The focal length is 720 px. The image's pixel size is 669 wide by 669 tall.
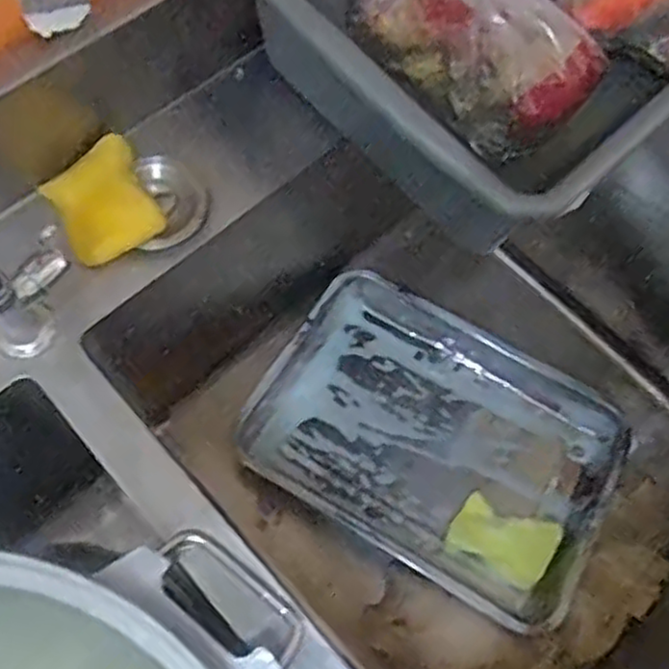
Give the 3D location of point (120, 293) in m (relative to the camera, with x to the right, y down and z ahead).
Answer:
(-0.173, -0.034, 0.575)

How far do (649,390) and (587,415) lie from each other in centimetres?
9.7

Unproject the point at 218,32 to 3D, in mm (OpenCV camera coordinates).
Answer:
(-115, -298, 695)

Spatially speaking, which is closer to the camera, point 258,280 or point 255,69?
point 255,69

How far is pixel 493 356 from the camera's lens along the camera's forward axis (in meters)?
0.86

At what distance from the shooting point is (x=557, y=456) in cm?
82.7

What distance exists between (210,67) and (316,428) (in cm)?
40.7

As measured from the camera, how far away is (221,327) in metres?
0.84

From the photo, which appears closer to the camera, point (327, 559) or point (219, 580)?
point (219, 580)

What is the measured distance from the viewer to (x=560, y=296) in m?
0.89

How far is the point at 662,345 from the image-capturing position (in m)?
0.84

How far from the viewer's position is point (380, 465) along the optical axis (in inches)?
32.16

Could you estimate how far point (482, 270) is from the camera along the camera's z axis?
92.5cm

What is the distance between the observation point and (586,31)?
0.53m

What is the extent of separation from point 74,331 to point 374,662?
45.1cm

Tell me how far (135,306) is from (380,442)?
0.32m

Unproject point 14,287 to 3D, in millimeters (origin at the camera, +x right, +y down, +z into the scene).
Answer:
(-226, -33, 499)

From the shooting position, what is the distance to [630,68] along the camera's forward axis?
1.901ft

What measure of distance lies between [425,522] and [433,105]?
0.45 metres

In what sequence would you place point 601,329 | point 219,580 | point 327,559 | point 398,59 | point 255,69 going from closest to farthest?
1. point 219,580
2. point 398,59
3. point 255,69
4. point 327,559
5. point 601,329

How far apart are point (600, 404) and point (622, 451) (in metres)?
0.06

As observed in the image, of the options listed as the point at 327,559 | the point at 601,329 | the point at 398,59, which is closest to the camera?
the point at 398,59

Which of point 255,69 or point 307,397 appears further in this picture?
point 307,397
